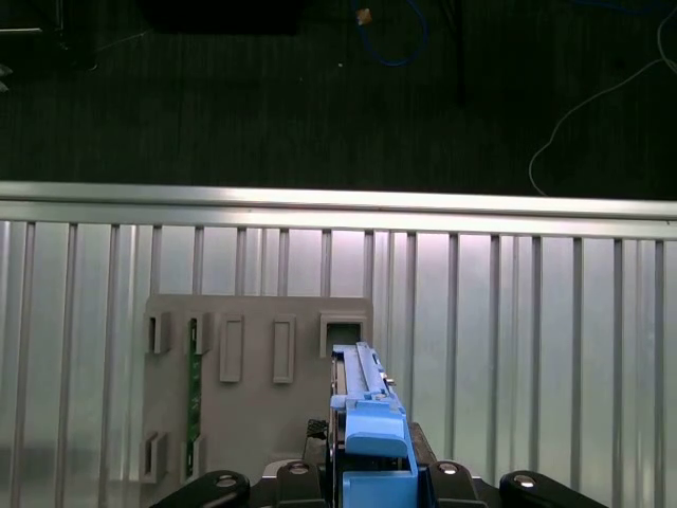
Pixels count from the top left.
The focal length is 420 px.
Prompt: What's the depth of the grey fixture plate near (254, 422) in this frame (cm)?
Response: It's about 37.3cm away.

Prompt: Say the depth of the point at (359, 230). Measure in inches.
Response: The point at (359, 230) sits about 15.5in away.

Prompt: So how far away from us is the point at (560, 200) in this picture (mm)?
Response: About 394mm from the camera.

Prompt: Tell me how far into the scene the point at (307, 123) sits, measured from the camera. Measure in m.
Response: It's roughly 1.240m from the lens.

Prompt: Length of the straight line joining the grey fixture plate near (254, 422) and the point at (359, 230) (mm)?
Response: I get 199mm.

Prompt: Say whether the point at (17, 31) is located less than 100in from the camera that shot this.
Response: Yes

